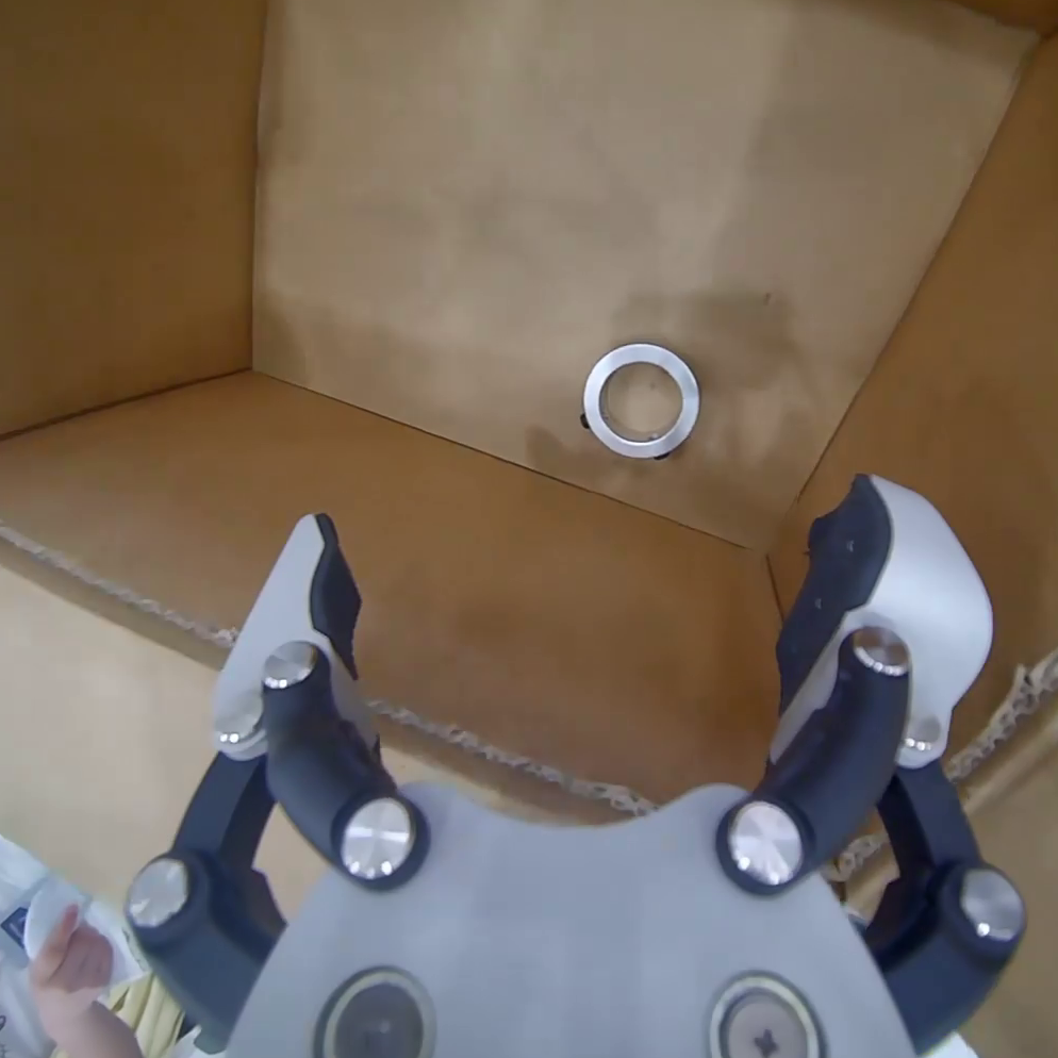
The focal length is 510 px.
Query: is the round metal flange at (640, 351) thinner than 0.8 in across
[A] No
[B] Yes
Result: A
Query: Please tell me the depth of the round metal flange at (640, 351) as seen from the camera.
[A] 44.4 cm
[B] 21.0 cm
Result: B
